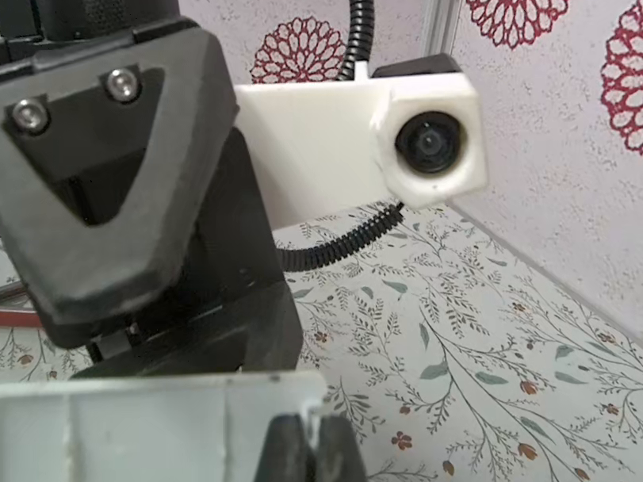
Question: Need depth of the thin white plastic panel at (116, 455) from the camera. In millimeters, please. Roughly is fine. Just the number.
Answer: 105

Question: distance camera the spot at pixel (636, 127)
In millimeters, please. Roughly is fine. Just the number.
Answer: 621

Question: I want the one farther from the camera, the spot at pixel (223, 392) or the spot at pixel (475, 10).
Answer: spot at pixel (475, 10)

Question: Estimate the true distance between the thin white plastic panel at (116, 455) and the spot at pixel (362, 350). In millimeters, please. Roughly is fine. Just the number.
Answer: 460

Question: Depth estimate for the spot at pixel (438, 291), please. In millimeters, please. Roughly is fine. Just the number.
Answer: 655

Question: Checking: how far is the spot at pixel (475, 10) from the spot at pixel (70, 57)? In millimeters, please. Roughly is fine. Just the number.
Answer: 785

